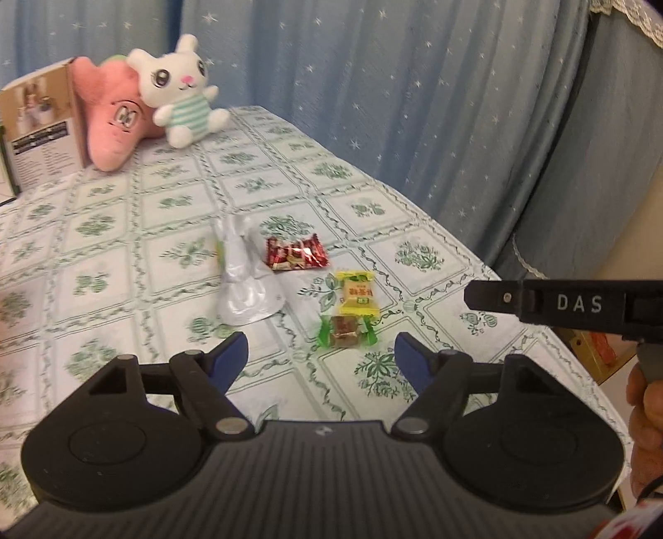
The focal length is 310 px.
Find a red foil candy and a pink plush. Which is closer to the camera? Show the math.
Red foil candy: pixel (307, 253), depth ≈ 26.6 cm
Pink plush: pixel (118, 117), depth ≈ 35.9 cm
Compare the depths: 26.6 < 35.9
Answer: red foil candy
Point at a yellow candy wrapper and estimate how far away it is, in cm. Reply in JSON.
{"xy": [357, 292], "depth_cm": 24.4}
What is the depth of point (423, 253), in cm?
30.3
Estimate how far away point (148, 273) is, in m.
0.240
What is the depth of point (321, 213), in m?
0.334
